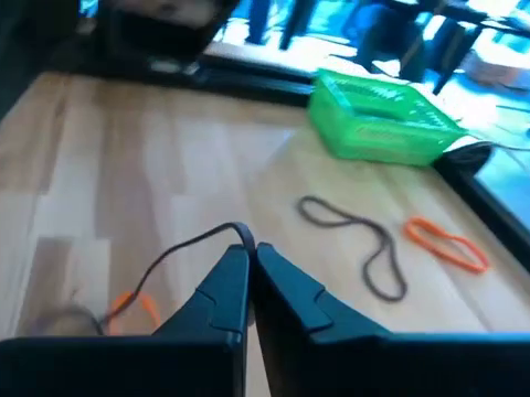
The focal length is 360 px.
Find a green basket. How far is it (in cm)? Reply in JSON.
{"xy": [379, 121], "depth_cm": 34.9}
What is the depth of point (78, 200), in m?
0.255
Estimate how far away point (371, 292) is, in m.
0.260
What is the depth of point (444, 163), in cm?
40.8
